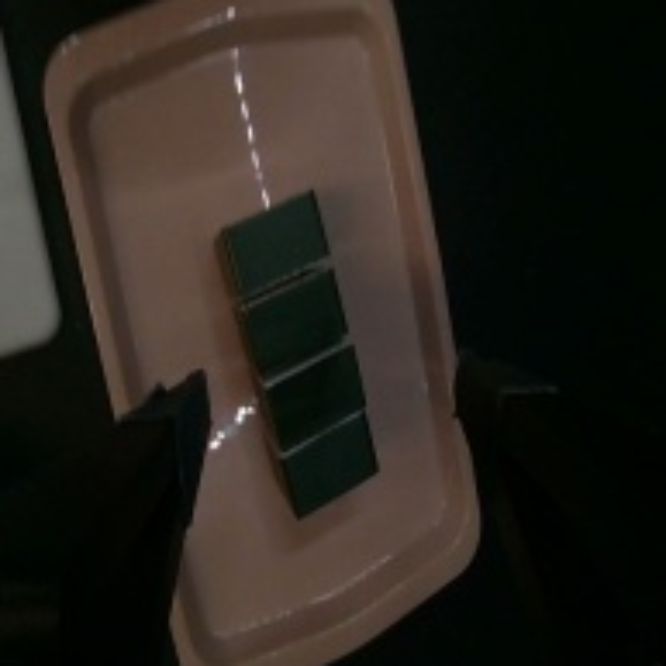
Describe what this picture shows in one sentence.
In a dim scene, a row of four dark green blocky pieces sits on a pinkish rectangular tray with rounded corners, with dark gripper jaws open on either side.
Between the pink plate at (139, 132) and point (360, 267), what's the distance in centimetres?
10
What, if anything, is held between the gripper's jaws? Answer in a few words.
Nothing; the jaws are open
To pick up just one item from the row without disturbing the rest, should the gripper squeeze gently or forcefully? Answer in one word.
Gently
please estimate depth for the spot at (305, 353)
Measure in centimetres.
21
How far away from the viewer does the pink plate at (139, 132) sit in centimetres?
21
